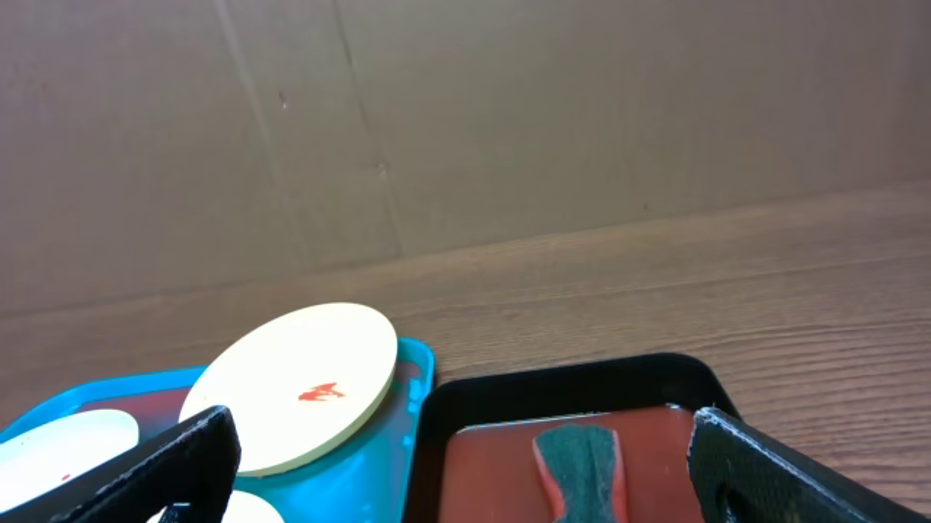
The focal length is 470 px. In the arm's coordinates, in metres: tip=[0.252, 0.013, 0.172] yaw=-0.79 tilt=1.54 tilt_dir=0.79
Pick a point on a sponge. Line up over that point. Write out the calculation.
Sponge: at (576, 451)
Going straight down, the gripper lands: below the picture
Error right in the picture ≈ 0.035 m
Error up in the picture ≈ 0.124 m
Picture right, in the arm's axes = (cos(yaw), sin(yaw)) = (cos(-0.79), sin(-0.79)) = (0.704, -0.710)
Picture up, in the arm's axes = (-sin(yaw), cos(yaw)) = (0.710, 0.704)
Move = error right × picture right + error up × picture up = 0.035 × (0.704, -0.710) + 0.124 × (0.710, 0.704) = (0.113, 0.062) m
Target = tip + move = (0.252, 0.013) + (0.113, 0.062) = (0.365, 0.075) m
Distance to move = √(0.113² + 0.062²) = 0.129 m
Lined up already (within 0.02 m)? 0.129 ≥ 0.02, so no
